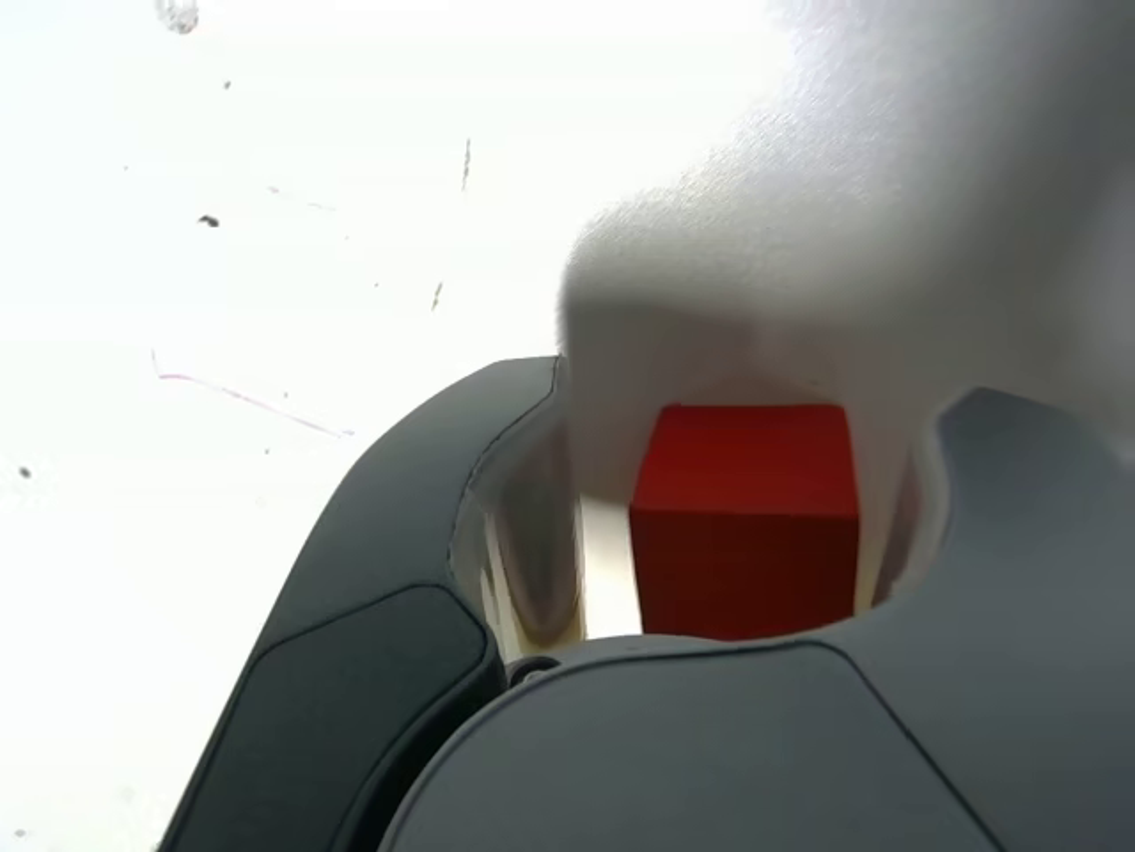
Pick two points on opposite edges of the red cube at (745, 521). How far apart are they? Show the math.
True size ≈ 3.9 cm
Edge pixels: (630, 521), (857, 521)
Size in the image = 857 - 630 = 227 px
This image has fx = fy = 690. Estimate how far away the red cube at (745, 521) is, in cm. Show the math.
Depth = focal length * true size / size in the image = 690 * 3.9 / 227 = 11.9 cm
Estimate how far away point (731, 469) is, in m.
0.13
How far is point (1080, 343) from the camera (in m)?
0.13
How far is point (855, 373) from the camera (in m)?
0.14
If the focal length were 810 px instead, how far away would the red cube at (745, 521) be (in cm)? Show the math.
Depth = focal length * true size / size in the image = 810 * 3.9 / 227 = 13.9 cm
